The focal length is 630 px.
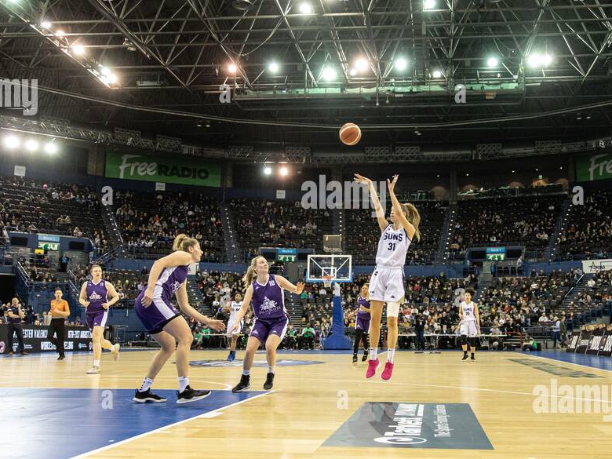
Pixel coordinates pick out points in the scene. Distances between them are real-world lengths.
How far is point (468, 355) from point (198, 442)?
17735 mm

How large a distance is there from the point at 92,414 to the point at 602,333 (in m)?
22.7

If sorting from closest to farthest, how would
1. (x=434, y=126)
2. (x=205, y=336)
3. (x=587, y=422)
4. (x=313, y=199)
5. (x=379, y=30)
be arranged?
(x=587, y=422), (x=379, y=30), (x=205, y=336), (x=434, y=126), (x=313, y=199)

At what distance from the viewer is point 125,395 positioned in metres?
8.41

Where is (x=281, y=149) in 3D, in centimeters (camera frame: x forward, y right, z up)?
(4632, -175, 583)

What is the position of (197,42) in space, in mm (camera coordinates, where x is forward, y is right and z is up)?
(27389, -4604, 7975)

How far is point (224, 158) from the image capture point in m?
45.8

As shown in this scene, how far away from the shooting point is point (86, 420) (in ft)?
19.6

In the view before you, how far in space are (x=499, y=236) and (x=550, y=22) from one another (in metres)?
20.8

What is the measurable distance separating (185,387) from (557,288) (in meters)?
32.8

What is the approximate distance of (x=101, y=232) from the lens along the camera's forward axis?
133ft

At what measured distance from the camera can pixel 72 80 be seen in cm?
3708

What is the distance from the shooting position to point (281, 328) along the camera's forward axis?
916cm

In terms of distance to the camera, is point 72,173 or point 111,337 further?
point 72,173

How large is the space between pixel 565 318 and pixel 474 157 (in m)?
14.9

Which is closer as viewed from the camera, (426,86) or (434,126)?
(426,86)

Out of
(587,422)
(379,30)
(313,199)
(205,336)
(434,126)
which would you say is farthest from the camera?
(313,199)

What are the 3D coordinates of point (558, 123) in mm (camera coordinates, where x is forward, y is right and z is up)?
(39603, 16153, 6779)

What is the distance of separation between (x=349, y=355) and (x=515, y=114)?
21.3 meters

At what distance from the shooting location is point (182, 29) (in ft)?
85.4

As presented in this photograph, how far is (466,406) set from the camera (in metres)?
7.09

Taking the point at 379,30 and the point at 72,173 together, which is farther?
the point at 72,173

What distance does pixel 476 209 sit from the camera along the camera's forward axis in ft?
147
